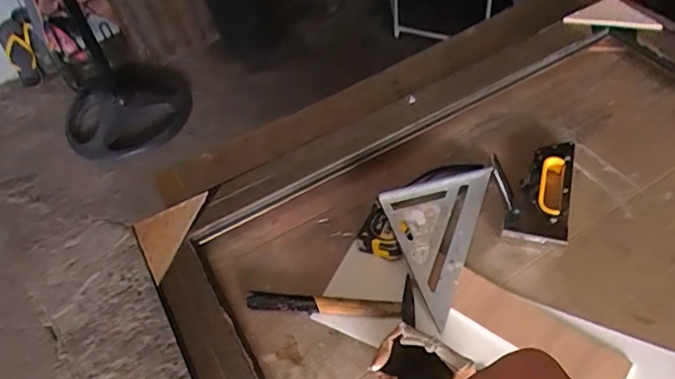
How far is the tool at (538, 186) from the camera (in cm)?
71.7
